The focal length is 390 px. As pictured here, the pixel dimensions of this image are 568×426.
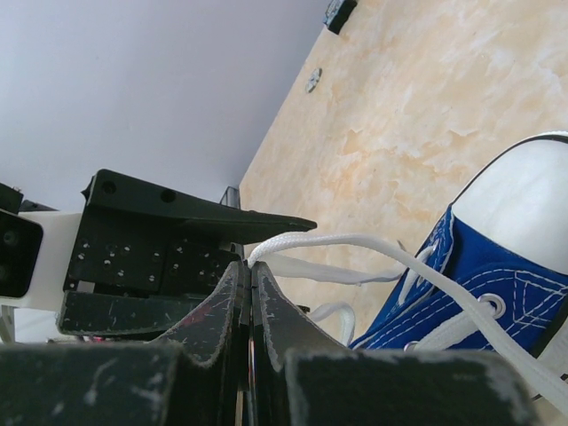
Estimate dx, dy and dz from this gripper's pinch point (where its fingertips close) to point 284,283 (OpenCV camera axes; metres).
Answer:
(0.013, 0.056, 0.275)

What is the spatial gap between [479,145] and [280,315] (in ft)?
0.69

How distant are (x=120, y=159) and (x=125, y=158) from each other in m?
0.01

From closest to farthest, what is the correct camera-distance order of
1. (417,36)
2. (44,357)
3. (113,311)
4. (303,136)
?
(44,357) < (113,311) < (417,36) < (303,136)

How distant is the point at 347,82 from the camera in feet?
1.54

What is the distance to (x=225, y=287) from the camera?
11.1cm

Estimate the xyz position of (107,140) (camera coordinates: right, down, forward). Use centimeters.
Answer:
(-35.5, -14.6, 75.1)

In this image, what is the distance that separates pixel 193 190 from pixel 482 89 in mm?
663

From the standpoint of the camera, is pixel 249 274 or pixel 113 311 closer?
pixel 249 274

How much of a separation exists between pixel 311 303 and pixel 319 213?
9.9cm

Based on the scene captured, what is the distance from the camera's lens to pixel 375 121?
0.37 metres

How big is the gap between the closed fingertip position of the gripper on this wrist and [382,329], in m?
0.07

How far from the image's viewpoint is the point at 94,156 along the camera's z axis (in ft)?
2.51

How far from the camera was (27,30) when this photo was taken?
631 mm

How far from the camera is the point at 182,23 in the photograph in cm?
66.1

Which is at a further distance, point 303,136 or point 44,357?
point 303,136

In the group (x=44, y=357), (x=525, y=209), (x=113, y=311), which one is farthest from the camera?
(x=113, y=311)

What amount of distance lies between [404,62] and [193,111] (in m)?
0.48

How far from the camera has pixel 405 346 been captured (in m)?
0.16

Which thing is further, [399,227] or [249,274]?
[399,227]

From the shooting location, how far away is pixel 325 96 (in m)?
0.52

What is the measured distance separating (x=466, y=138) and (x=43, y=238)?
10.36 inches

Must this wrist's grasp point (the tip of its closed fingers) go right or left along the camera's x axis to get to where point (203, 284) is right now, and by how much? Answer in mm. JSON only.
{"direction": "left", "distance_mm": 32}

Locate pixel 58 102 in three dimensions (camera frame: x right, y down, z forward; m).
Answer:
(-0.429, -0.210, 0.700)

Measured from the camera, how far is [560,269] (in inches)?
5.54

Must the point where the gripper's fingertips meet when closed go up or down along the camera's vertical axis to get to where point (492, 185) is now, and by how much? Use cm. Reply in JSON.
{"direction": "up", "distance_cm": 3.3}

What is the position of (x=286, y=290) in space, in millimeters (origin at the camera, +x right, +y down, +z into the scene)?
(2, 83, 414)
